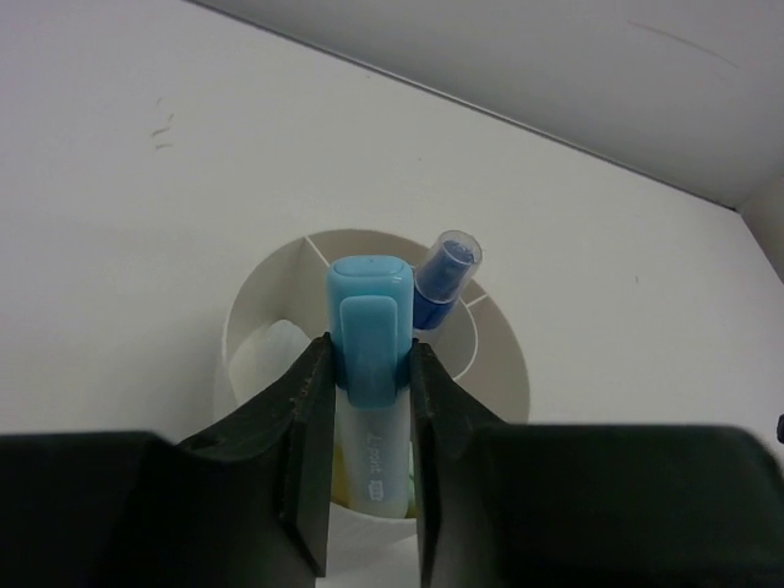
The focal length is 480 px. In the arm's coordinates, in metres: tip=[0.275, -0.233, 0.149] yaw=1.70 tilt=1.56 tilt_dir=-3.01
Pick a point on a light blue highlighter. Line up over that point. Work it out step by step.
Light blue highlighter: pixel (366, 305)
Spot straight below the gripper: (374, 354)
Gap right in the picture ~ -0.011 m
Gap up in the picture ~ -0.002 m
Picture right, in the arm's axes = (cos(yaw), sin(yaw)) = (cos(1.70), sin(1.70)) = (-0.129, 0.992)
Picture up, in the arm's axes = (-sin(yaw), cos(yaw)) = (-0.992, -0.129)
Move = gap right * picture right + gap up * picture up = -0.011 * (-0.129, 0.992) + (-0.002) * (-0.992, -0.129) = (0.003, -0.011) m
Target = tip + move = (0.275, -0.233) + (0.003, -0.011) = (0.278, -0.244) m
Length of the move = sqrt(0.003**2 + (-0.011)**2) = 0.011 m
Lined up already (within 0.02 m)? 0.011 < 0.02, so yes
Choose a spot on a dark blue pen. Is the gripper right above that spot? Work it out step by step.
Dark blue pen: pixel (442, 276)
Spot straight below the gripper: (374, 354)
Gap right in the picture ~ 0.028 m
Gap up in the picture ~ 0.043 m
Picture right, in the arm's axes = (cos(yaw), sin(yaw)) = (cos(1.70), sin(1.70)) = (-0.129, 0.992)
Picture up, in the arm's axes = (-sin(yaw), cos(yaw)) = (-0.992, -0.129)
Move = gap right * picture right + gap up * picture up = 0.028 * (-0.129, 0.992) + 0.043 * (-0.992, -0.129) = (-0.046, 0.022) m
Target = tip + move = (0.275, -0.233) + (-0.046, 0.022) = (0.229, -0.211) m
Length of the move = sqrt((-0.046)**2 + 0.022**2) = 0.051 m
Lined up (within 0.02 m)? 0.051 >= 0.02, so no
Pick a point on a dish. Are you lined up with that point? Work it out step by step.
Dish: pixel (495, 337)
Spot straight below the gripper: (374, 354)
Gap right in the picture ~ 0.092 m
Gap up in the picture ~ 0.068 m
Picture right, in the arm's axes = (cos(yaw), sin(yaw)) = (cos(1.70), sin(1.70)) = (-0.129, 0.992)
Picture up, in the arm's axes = (-sin(yaw), cos(yaw)) = (-0.992, -0.129)
Move = gap right * picture right + gap up * picture up = 0.092 * (-0.129, 0.992) + 0.068 * (-0.992, -0.129) = (-0.079, 0.082) m
Target = tip + move = (0.275, -0.233) + (-0.079, 0.082) = (0.196, -0.151) m
Length of the move = sqrt((-0.079)**2 + 0.082**2) = 0.114 m
Lined up (within 0.02 m)? 0.114 >= 0.02, so no
